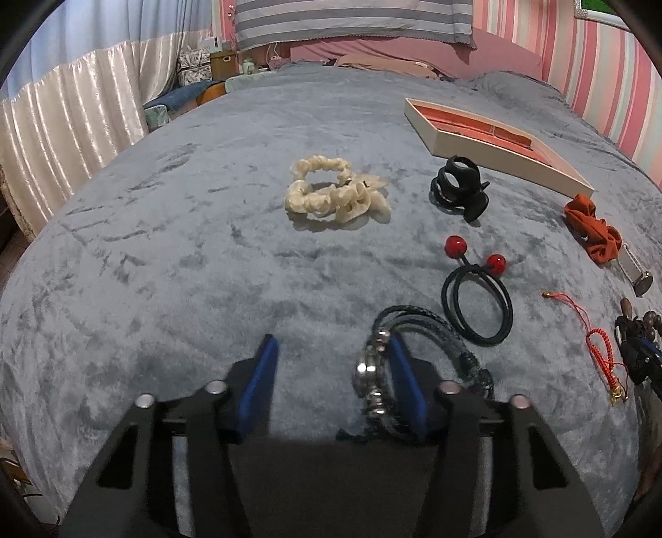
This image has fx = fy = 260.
* **the surface at column 497, row 332 depth (from camera):** 5.0 inches
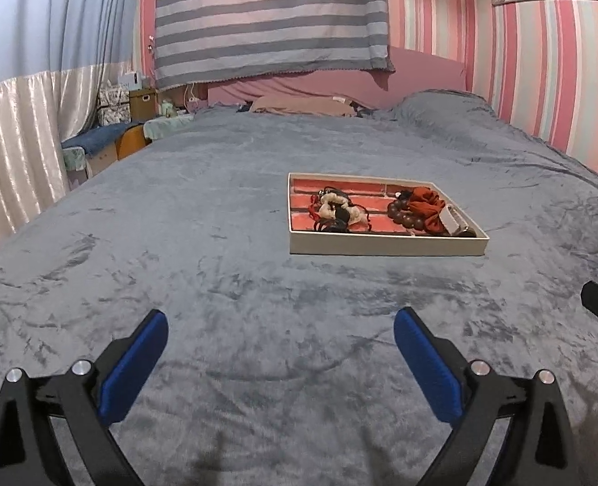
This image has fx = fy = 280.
* **the surface at column 362, row 380 depth (from camera):** 8.9 inches
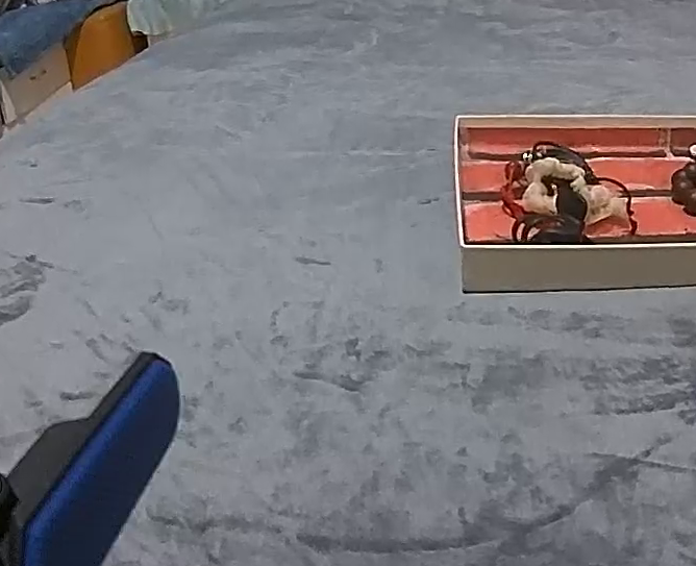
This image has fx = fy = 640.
* **the surface at column 312, row 486 depth (from camera):** 11.9 inches
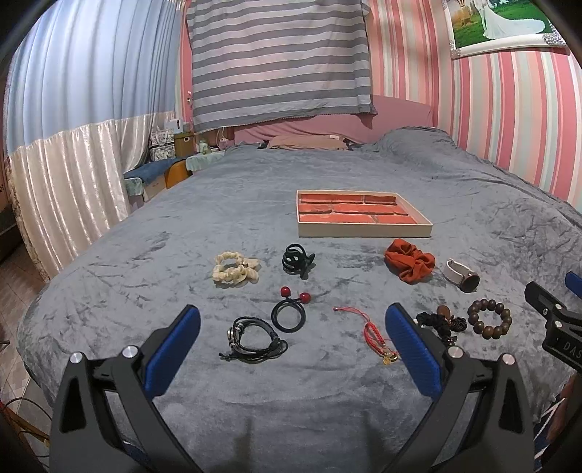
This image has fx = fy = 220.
* **the surface at column 475, row 263 depth (from camera):** 14.9 inches
